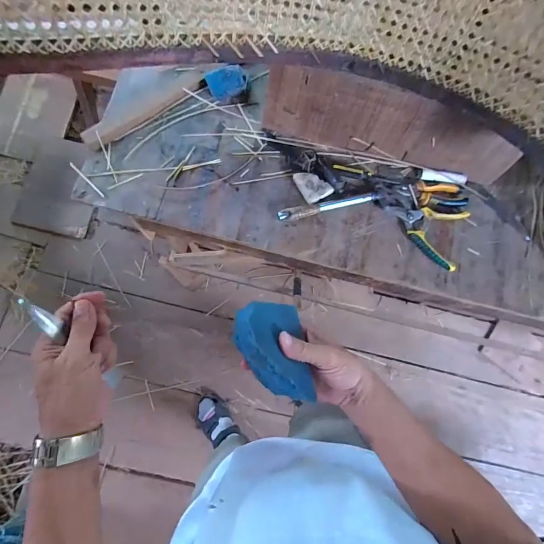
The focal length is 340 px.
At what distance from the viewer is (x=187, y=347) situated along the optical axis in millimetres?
1293

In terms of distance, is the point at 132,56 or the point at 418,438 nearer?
the point at 418,438

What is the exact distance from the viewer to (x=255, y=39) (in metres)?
0.533

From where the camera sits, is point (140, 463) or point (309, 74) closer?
point (309, 74)

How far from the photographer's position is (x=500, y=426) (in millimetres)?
1309

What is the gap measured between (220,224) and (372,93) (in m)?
0.369

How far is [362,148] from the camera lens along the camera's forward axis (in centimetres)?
71.6

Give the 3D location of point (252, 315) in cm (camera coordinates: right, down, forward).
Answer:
(-2.1, 4.6, 36.2)

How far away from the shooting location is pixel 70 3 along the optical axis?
41.4 centimetres

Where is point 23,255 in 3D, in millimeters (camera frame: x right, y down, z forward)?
(-945, -63, 1276)

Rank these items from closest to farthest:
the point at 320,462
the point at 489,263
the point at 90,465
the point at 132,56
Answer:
the point at 90,465, the point at 320,462, the point at 132,56, the point at 489,263

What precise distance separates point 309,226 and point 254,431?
2.849 ft

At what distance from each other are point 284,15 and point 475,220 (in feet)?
1.758

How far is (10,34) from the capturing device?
41.3 cm

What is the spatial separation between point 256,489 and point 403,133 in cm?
65.6

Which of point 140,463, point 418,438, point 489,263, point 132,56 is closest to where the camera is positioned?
point 418,438

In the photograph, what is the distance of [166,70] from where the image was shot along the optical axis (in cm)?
72.7

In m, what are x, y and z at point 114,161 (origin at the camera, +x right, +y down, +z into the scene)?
(-0.314, -0.220, 0.670)

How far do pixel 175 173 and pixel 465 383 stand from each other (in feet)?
4.302

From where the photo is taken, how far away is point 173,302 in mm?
1292

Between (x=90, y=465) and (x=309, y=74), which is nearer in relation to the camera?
(x=90, y=465)

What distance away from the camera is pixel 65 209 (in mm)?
1327

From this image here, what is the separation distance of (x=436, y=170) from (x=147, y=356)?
43.81 inches
